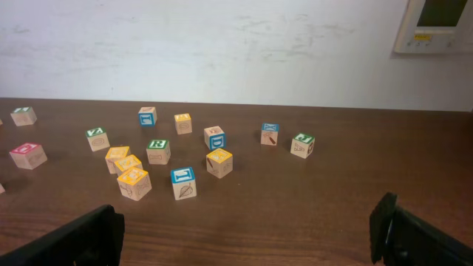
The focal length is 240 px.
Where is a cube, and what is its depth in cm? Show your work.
Position in the image: (28, 155)
Opposite edges: (23, 145), (35, 167)
Size in the image = √((35 − 23)² + (167 − 145)²) = 25 px
True size ≈ 4.1 cm
Distance from the camera = focal length × true size / size in the image = 240 × 4.1 / 25 = 39.4 cm
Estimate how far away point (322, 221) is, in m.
0.302
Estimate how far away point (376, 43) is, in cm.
53.2
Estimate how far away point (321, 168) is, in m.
0.397
